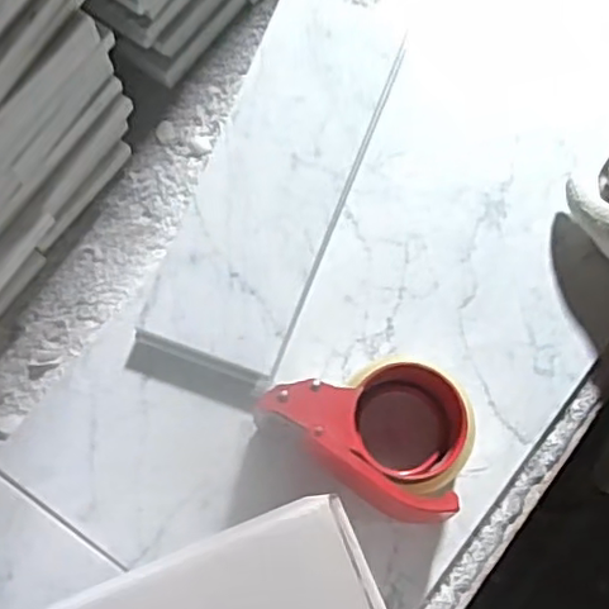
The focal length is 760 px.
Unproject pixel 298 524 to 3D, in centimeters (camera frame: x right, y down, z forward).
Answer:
(-0.3, 12.2, 40.2)

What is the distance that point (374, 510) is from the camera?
0.508 metres

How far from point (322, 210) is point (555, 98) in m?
0.223

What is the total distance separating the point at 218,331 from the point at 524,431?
23.6 centimetres

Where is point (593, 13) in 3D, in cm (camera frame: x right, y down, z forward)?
(24.7, -23.7, 69.5)

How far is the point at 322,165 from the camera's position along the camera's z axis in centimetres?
60.3

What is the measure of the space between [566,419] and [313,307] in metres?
0.209

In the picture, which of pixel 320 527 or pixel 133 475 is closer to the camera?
pixel 320 527

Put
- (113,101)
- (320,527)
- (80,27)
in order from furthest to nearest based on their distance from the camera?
(113,101), (80,27), (320,527)

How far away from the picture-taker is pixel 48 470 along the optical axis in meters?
0.536

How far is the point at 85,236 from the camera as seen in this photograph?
0.620 m

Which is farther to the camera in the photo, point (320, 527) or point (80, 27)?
point (80, 27)

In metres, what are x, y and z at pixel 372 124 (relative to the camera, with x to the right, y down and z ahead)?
(0.055, -0.133, 0.630)

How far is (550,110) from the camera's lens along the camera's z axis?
0.647m

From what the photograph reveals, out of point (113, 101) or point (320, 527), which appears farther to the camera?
point (113, 101)

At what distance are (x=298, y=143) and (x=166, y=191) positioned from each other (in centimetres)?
11.1

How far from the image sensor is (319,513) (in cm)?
40.2

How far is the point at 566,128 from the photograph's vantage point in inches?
25.15

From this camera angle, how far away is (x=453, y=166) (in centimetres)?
63.0

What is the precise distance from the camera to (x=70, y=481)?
1.742ft

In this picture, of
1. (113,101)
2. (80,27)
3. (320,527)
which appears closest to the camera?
(320,527)

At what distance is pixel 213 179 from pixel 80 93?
0.104 m

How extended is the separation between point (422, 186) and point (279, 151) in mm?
115
